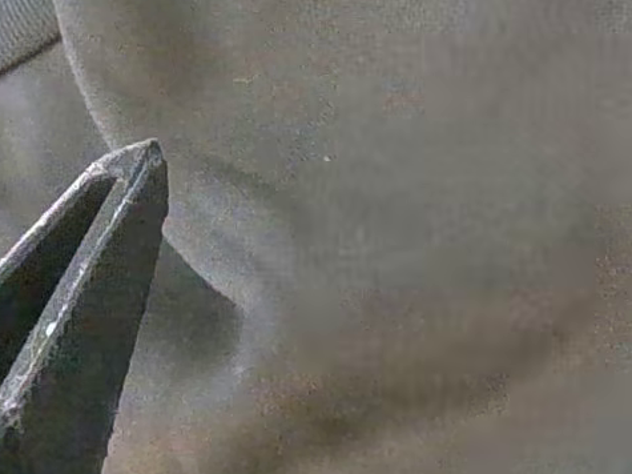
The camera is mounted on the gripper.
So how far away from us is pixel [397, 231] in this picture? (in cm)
17.0cm
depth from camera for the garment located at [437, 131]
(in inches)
6.5in
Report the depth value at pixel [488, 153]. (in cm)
16.0cm
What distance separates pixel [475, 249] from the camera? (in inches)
6.4in
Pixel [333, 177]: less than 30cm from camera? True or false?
true
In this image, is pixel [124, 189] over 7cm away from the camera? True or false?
true
